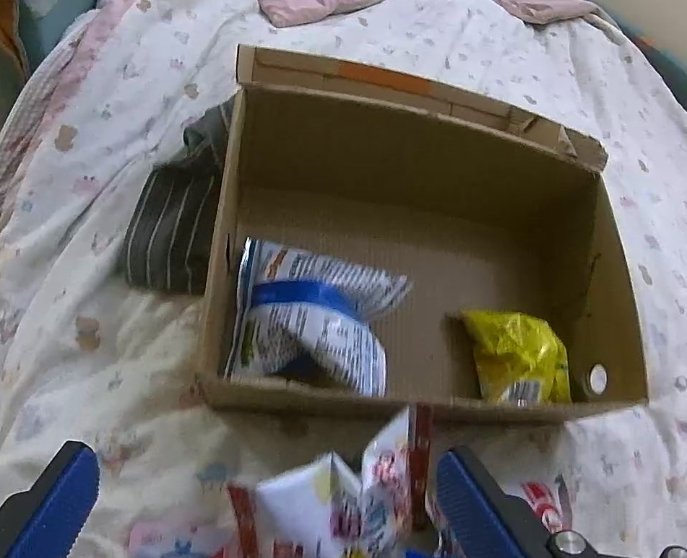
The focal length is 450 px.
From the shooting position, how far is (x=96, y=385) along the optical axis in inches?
9.81

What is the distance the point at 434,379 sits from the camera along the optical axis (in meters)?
0.31

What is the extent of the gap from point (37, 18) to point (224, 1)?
0.38m

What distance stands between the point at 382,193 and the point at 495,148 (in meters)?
0.10

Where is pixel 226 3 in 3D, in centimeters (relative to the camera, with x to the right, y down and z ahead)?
(-17.0, -46.7, 62.3)

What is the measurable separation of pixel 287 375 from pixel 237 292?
6.6cm

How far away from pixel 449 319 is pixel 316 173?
0.15 meters

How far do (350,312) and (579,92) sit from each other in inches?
34.12

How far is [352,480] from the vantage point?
0.18 m

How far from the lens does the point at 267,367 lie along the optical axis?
0.26m

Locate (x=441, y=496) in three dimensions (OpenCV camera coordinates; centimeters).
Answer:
(2.8, 5.7, 10.8)

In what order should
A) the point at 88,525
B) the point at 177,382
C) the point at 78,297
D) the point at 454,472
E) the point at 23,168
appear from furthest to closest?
1. the point at 23,168
2. the point at 78,297
3. the point at 177,382
4. the point at 88,525
5. the point at 454,472

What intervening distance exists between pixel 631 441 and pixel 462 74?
0.57m

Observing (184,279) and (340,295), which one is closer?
(340,295)

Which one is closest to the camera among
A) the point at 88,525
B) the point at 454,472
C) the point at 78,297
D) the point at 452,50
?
the point at 454,472

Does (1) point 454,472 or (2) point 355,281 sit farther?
(2) point 355,281

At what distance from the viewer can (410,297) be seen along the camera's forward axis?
33.4 centimetres

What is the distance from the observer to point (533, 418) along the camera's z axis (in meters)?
0.26

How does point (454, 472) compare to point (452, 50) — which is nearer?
point (454, 472)

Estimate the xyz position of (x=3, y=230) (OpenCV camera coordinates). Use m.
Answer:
(-0.274, -0.048, 0.287)

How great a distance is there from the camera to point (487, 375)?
302 mm

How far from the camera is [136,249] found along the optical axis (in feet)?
0.97

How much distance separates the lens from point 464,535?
91 mm
